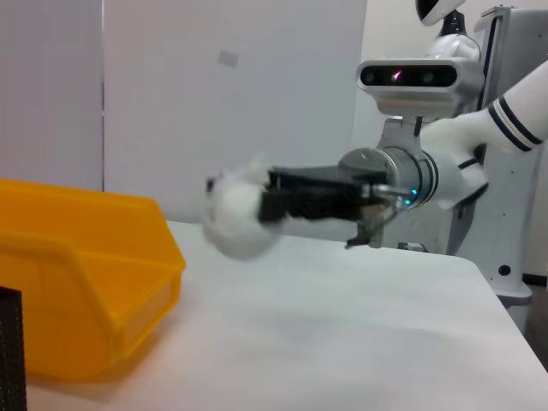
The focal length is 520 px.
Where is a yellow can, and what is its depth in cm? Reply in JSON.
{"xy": [76, 265], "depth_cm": 37.0}
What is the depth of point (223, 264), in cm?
68.7
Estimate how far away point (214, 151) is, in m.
0.860
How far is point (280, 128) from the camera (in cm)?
84.1
